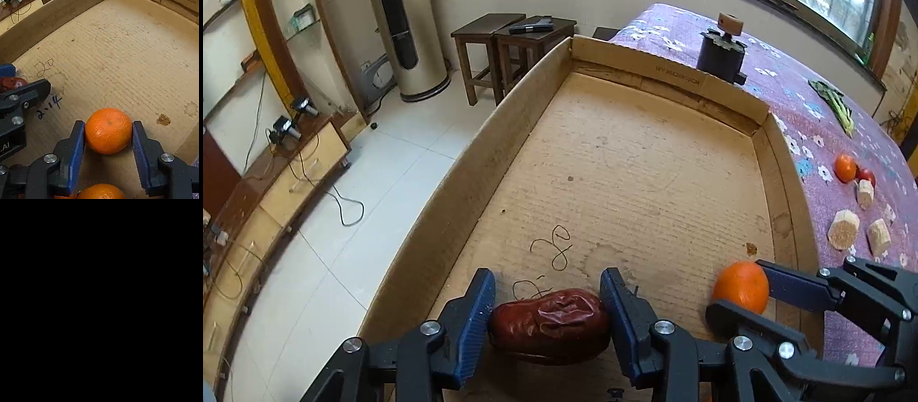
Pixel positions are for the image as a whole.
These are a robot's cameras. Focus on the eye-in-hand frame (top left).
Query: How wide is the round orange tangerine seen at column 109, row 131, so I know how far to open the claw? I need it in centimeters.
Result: Just about 3.0cm.
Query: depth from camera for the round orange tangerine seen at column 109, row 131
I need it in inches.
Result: That's 4.1in.
